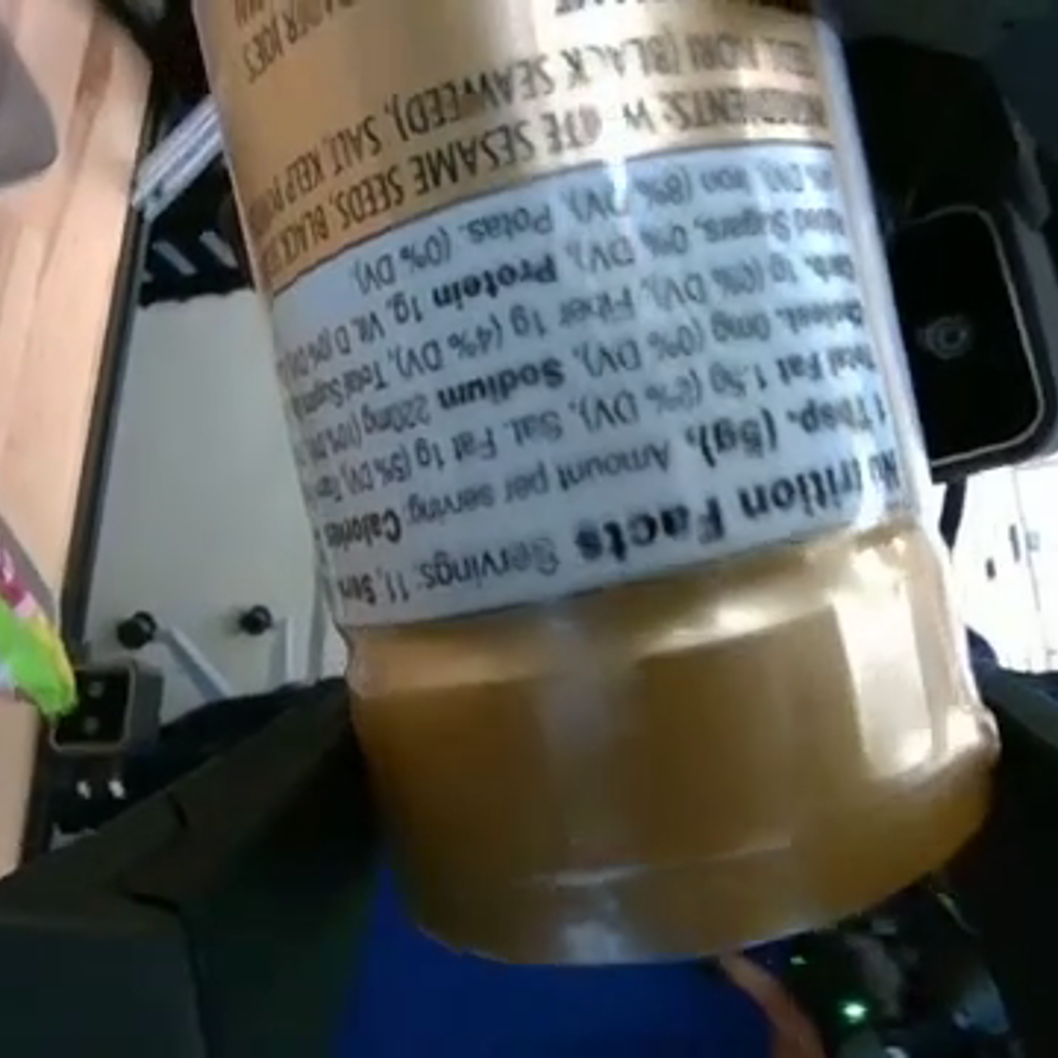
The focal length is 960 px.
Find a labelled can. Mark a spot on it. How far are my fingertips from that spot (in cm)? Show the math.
Where the fingertips would meet: pixel (652, 704), depth ≈ 11.0 cm
Labelled can: pixel (677, 724), depth ≈ 7.1 cm
Forward = object depth - fingertip depth = 7.1 - 11.0 = -3.9 cm
Right of the fingertips ≈ -0.2 cm
Down from the fingertips ≈ -0.5 cm
Straight-line distance = √(forward² + right² + down²) = √((-3.9)² + (-0.2)² + (-0.5)²) = 3.9 cm
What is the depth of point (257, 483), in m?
2.13
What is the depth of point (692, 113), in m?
0.07
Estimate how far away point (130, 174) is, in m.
0.59
